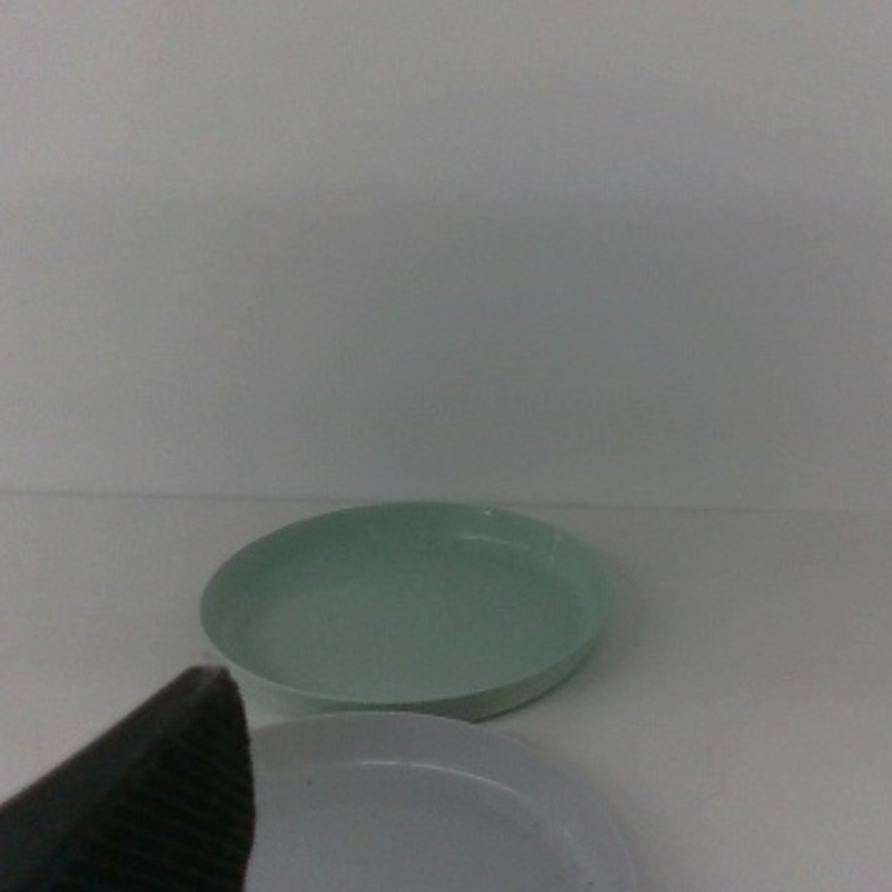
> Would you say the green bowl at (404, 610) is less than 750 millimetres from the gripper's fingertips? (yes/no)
yes
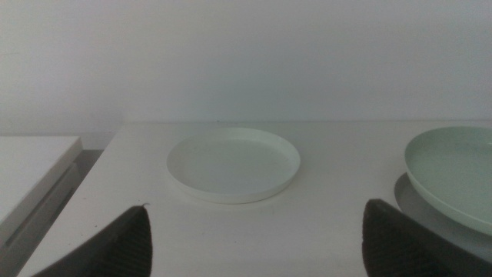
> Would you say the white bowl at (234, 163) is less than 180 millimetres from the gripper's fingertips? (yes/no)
no
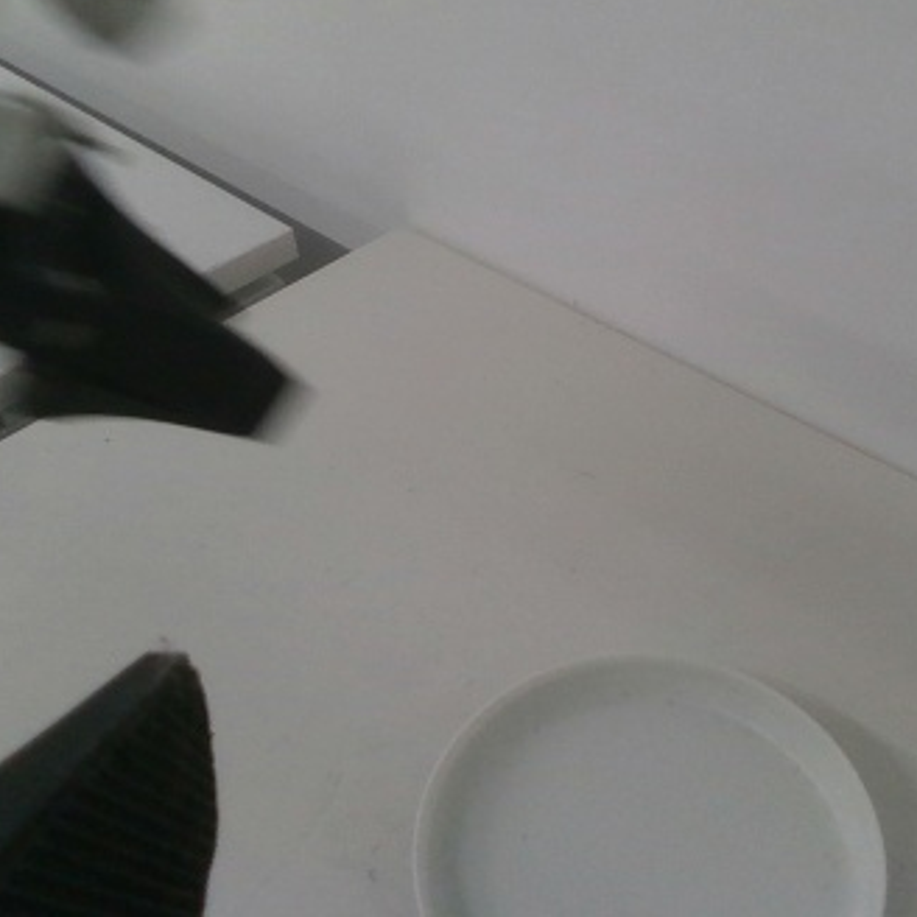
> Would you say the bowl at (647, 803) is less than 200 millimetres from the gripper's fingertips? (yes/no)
no
